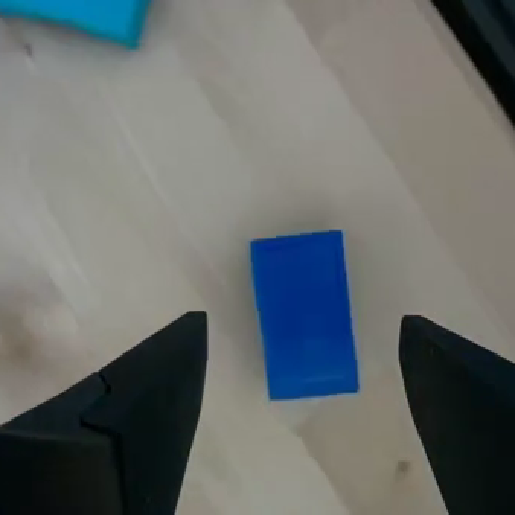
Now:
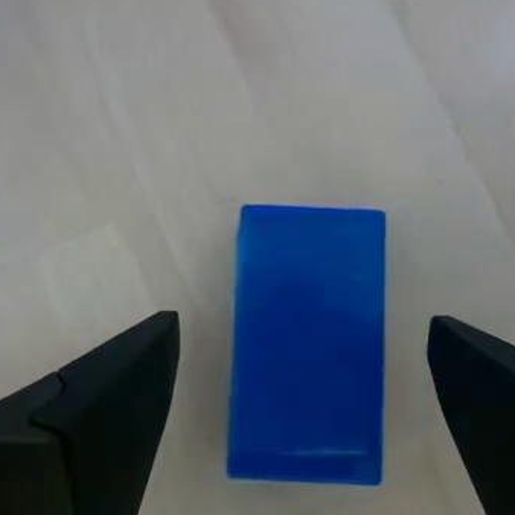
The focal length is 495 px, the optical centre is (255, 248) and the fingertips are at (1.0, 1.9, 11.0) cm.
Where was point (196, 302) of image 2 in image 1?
[232, 302]
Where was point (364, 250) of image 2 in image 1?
[331, 261]
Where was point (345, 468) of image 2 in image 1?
[334, 387]
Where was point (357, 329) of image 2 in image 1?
[333, 311]
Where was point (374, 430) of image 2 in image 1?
[350, 361]
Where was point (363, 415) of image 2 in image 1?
[341, 357]
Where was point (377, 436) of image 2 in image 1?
[353, 364]
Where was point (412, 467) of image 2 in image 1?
[378, 379]
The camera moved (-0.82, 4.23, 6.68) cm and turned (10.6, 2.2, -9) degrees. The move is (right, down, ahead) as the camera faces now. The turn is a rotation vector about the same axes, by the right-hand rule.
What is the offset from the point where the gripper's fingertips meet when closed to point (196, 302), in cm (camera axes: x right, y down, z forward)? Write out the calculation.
Same point in image 1: (232, 302)
Lens distortion: small
Corrected for the turn = (232, 302) rotated by (-10.6, -2.2, 9) degrees = (196, 392)
Parallax in y = 392 - 302 = 90 px
Pixels from centre = 392 - 248 = 144 px
Depth = (focal length * move down - pixels from centre * move ahead) / parallax = (495 * 4.23 - 144 * 6.68) / 90 = (2093.85 - 961.92) / 90 = 1131.93 / 90 = 12.6 cm
Right of the camera = (x - centre x) * depth / focal length = (196 - 255) * 12.6 / 495 = -1.5 cm
Down from the camera = (y - centre y) * depth / focal length = (302 - 248) * 12.6 / 495 = 1.4 cm
Offset = (right, down, depth) - fingertips = (-1.5, 1.4, 12.6) - (1.0, 1.9, 11.0) = (-2.5, -0.5, 1.6) cm
Between the fingers? no
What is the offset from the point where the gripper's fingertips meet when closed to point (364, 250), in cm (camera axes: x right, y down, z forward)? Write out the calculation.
Same point in image 1: (331, 261)
Lens distortion: small
Corrected for the turn = (331, 261) rotated by (-10.6, -2.2, 9) degrees = (303, 364)
Parallax in y = 364 - 250 = 114 px
Pixels from centre = 364 - 248 = 116 px
Depth = (focal length * move down - pixels from centre * move ahead) / parallax = (495 * 4.23 - 116 * 6.68) / 114 = (2093.85 - 774.88) / 114 = 1318.97 / 114 = 11.6 cm
Right of the camera = (x - centre x) * depth / focal length = (364 - 255) * 11.6 / 495 = 2.6 cm
Down from the camera = (y - centre y) * depth / focal length = (250 - 248) * 11.6 / 495 = 0.0 cm
Offset = (right, down, depth) - fingertips = (2.6, 0.0, 11.6) - (1.0, 1.9, 11.0) = (1.6, -1.9, 0.6) cm
Between the fingers? maybe
